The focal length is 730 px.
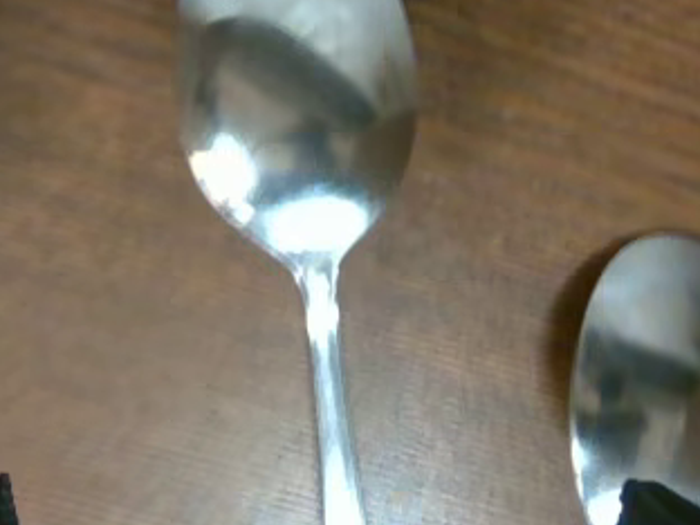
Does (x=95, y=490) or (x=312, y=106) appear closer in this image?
(x=312, y=106)

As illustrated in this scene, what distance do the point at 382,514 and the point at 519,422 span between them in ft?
0.120

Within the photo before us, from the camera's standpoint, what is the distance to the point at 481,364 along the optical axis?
0.518ft

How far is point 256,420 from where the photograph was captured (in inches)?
6.10

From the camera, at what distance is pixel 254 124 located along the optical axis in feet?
0.423

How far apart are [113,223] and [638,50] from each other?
10.9cm

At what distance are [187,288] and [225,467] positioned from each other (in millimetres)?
41

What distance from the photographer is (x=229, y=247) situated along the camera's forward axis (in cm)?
14.5

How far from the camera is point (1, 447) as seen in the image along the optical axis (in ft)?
0.492

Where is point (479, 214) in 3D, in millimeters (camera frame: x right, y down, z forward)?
(26, -10, 149)

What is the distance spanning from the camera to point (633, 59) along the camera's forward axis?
0.145 meters

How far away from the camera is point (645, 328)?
0.154m

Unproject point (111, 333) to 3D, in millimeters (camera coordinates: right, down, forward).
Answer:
(-49, 14, 147)

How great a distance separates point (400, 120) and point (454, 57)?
0.057ft

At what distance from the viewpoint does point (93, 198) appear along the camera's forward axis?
0.459 feet

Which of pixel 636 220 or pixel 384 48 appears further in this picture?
pixel 636 220

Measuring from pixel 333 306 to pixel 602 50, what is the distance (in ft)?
0.239

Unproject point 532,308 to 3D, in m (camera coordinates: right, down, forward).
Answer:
(0.038, 0.010, 0.156)

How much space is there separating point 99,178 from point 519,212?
84mm

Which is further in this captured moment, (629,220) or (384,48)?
(629,220)

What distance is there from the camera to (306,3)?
12.8cm
